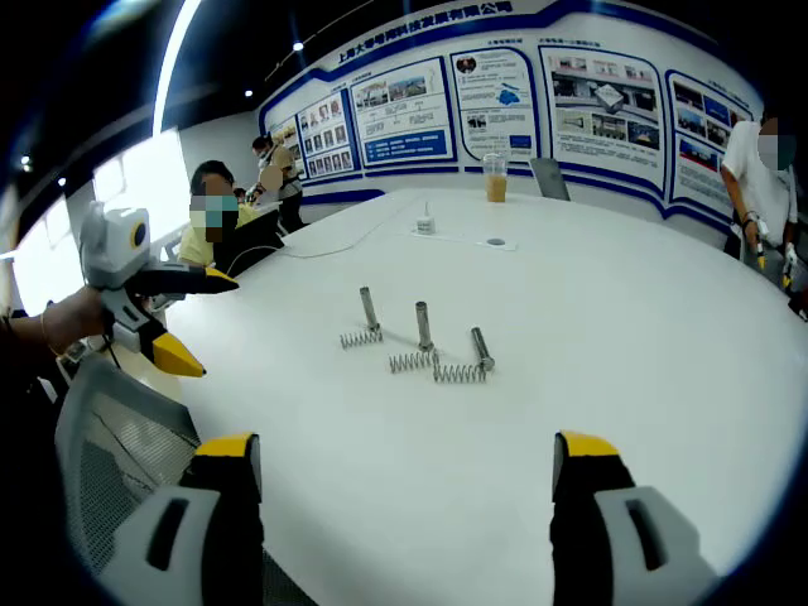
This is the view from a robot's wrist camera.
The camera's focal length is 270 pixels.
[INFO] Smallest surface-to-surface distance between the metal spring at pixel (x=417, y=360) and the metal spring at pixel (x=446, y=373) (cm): 1.0
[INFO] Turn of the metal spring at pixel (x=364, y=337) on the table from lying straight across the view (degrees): 5
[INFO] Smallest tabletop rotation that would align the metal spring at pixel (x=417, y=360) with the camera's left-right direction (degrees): 10
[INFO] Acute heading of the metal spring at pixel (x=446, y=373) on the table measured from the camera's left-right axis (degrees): 10
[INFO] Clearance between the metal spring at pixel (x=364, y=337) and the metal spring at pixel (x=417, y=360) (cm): 4.1
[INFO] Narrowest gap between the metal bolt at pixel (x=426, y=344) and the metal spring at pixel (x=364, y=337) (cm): 5.1
